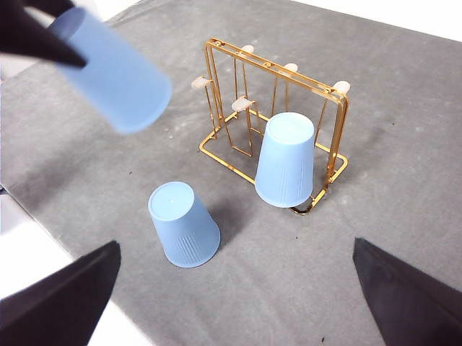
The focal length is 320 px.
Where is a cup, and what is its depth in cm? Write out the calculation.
Location: (284, 171)
Endpoints: (282, 207), (288, 113)
Apparent size = sqrt((288 - 282)^2 + (207 - 113)^2) = 94 px
Actual size ≈ 12.3 cm
Distance = focal length * actual size / apparent size = 320 * 12.3 / 94 = 41.9 cm
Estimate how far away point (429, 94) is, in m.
0.589
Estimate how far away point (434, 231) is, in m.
0.437
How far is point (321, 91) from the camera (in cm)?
37.7
